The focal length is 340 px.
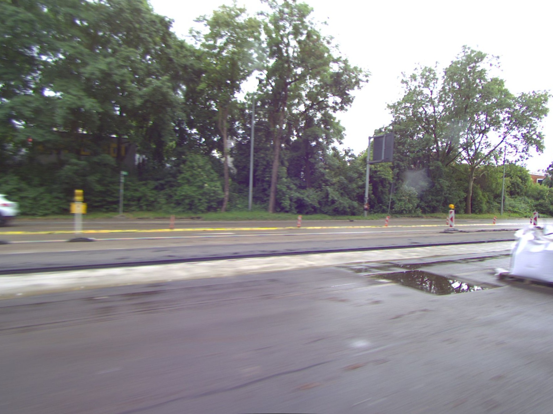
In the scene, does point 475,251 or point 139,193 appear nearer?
point 475,251

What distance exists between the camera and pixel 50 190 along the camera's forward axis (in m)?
20.9

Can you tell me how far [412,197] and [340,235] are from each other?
24.8 meters

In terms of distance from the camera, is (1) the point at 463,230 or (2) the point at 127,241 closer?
(2) the point at 127,241

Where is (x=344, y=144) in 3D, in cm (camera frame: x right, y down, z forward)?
(808, -722, 4052)

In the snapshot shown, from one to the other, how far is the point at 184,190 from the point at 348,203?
1470 cm

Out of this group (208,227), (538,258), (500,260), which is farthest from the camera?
(208,227)

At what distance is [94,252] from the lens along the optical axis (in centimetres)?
850

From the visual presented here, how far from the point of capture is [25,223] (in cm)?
1555

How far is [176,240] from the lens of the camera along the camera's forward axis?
1104 centimetres

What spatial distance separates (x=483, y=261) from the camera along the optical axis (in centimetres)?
964

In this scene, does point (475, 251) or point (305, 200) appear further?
point (305, 200)

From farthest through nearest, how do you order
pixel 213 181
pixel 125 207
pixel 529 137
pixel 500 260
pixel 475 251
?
pixel 529 137 > pixel 213 181 > pixel 125 207 > pixel 475 251 > pixel 500 260

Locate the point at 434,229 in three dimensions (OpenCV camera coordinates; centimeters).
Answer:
(898, 122, 1920)

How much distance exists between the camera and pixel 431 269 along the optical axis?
8331mm

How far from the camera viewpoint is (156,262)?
8072 millimetres

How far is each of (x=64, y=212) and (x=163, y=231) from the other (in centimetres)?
1029

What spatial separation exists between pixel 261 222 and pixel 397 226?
8.36 m

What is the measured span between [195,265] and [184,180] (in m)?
17.6

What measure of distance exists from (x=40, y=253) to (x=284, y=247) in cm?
620

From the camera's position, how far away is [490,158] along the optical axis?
48.3 metres

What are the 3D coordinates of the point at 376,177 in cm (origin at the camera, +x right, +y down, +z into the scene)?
(996, -284, 3370)

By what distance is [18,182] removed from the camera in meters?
19.6
